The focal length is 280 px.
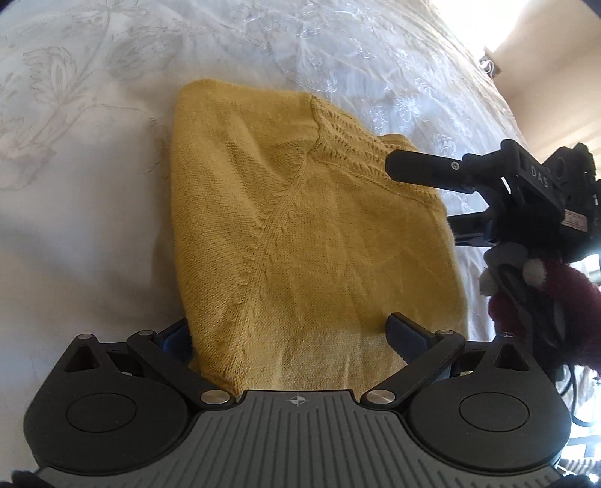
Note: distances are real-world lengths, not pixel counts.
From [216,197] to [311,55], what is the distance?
0.19m

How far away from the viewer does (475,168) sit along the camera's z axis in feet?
0.37

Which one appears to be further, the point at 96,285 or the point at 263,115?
the point at 263,115

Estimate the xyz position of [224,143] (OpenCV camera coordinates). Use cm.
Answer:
(-3.4, -4.9, 11.9)

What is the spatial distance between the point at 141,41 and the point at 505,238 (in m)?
0.27

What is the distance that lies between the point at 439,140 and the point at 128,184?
0.33m

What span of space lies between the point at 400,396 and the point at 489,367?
3.2 centimetres

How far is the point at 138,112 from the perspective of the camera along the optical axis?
0.405ft

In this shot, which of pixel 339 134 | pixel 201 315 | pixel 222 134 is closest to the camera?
pixel 201 315

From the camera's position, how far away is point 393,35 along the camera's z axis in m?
0.39

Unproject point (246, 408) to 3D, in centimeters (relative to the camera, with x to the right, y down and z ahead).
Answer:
(-1.2, 3.8, 5.8)

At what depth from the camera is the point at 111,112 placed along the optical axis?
11.4cm

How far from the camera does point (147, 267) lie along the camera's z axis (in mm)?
112

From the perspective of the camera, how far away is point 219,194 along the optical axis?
112 millimetres

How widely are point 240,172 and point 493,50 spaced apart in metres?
2.00

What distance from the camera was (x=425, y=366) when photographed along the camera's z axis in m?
0.07

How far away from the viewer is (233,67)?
16.5 cm

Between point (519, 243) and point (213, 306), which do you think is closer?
point (213, 306)

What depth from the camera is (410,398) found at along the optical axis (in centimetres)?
6.2

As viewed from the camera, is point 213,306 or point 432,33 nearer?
point 213,306

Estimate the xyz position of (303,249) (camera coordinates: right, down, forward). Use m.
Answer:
(0.003, 0.000, 0.129)

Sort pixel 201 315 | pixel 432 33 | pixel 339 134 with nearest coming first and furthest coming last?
pixel 201 315, pixel 339 134, pixel 432 33

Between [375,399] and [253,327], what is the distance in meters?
0.06
